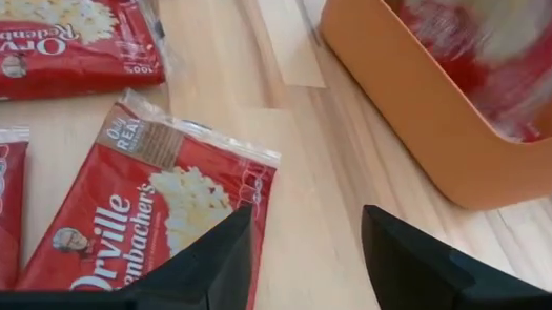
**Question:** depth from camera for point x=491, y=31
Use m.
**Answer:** Approximately 0.270 m.

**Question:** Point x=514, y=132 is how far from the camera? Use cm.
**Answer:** The depth is 28.6 cm.

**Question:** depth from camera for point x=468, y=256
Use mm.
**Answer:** The camera is 71 mm from point x=468, y=256.

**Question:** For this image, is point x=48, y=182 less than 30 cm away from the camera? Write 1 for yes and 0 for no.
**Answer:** 1

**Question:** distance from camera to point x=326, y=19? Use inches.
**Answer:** Around 12.5 in.

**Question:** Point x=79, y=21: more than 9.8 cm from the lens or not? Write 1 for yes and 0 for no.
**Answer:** 1

